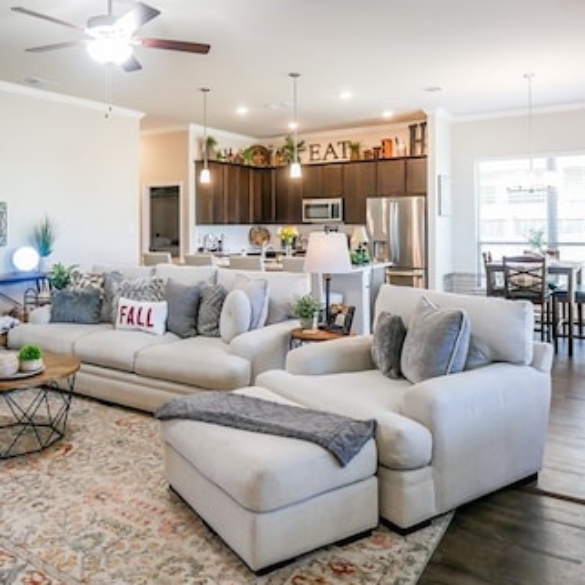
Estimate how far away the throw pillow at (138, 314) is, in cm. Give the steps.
Edge pixels: (115, 316), (167, 316)
True span ≈ 40.0 cm
Span in the image = 167 − 115 = 52 px
Focal length ≈ 580 px
Depth = focal length × true span ÷ span in the image = 580 × 40.0 ÷ 52 = 446.2 cm
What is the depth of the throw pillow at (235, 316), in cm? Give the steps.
Edge pixels: (230, 290), (230, 341)
True span ≈ 36.6 cm
Span in the image = 341 − 290 = 51 px
Depth = focal length × true span ÷ span in the image = 580 × 36.6 ÷ 51 = 416.2 cm
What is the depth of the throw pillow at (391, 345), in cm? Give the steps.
Edge pixels: (392, 314), (386, 376)
True span ≈ 34.8 cm
Span in the image = √((392 − 386)² + (376 − 314)²) = 62 px
Depth = focal length × true span ÷ span in the image = 580 × 34.8 ÷ 62 = 325.5 cm
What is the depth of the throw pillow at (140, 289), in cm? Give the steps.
Edge pixels: (116, 289), (164, 289)
True span ≈ 39.1 cm
Span in the image = 164 − 116 = 48 px
Depth = focal length × true span ÷ span in the image = 580 × 39.1 ÷ 48 = 472.5 cm
